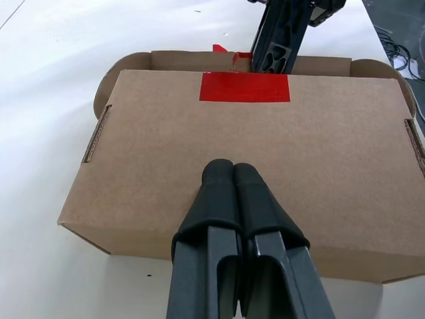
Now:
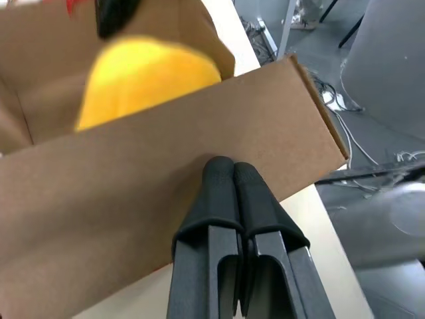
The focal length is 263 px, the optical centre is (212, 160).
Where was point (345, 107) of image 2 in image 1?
[418, 76]
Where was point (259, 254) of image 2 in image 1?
on the gripper
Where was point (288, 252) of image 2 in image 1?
on the gripper
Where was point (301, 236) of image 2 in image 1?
on the gripper
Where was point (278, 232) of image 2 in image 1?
on the gripper
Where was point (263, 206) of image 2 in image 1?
on the gripper
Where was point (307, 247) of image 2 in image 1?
on the gripper
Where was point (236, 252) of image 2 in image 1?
on the gripper
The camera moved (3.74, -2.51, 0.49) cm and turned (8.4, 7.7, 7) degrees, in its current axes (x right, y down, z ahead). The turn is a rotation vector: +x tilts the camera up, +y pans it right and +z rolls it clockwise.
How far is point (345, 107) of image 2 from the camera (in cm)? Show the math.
Match in image 1: (418, 76)
Lens distortion: too large to triangulate
Estimated depth: about 112.0 cm
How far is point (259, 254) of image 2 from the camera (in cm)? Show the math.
Match in image 1: it moves with the camera, so can't triangulate
Estimated depth: about 5.7 cm
